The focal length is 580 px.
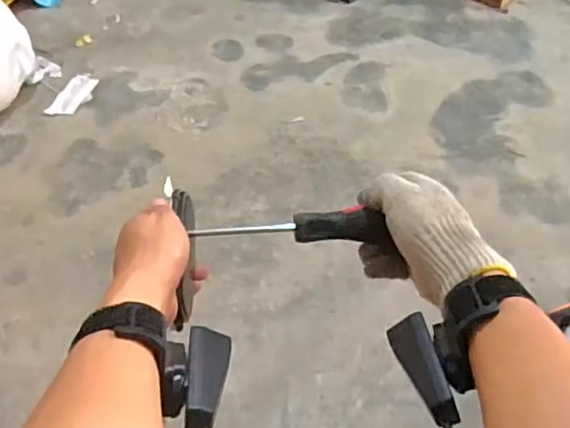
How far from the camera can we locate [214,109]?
1.48 m

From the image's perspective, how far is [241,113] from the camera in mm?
1475

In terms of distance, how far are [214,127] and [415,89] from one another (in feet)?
1.78

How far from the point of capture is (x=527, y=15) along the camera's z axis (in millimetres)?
1761

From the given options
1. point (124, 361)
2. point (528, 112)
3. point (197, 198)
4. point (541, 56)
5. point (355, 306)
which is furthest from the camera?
point (541, 56)

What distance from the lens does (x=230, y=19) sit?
1751 millimetres

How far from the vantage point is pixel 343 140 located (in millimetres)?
1405

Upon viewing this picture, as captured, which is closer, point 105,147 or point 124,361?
point 124,361

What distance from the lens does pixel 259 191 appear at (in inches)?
51.04

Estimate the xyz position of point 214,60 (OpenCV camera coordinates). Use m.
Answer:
(-0.197, -0.432, 1.611)

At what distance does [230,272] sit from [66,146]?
0.55 metres

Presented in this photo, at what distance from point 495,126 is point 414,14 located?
0.53m

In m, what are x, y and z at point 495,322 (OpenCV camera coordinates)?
(0.127, 0.066, 0.348)

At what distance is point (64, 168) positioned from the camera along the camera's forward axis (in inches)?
53.43

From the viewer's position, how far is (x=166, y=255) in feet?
1.40

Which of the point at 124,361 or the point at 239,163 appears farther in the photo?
the point at 239,163

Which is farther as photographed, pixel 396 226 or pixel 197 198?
pixel 197 198

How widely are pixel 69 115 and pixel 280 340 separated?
812mm

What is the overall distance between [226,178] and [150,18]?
0.75 m

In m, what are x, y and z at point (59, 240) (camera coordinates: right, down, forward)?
(-0.441, 0.051, 1.150)

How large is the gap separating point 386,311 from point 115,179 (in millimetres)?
673

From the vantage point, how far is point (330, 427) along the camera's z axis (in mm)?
979

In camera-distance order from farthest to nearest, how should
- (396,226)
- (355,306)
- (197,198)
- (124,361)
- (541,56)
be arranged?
(541,56) → (197,198) → (355,306) → (396,226) → (124,361)
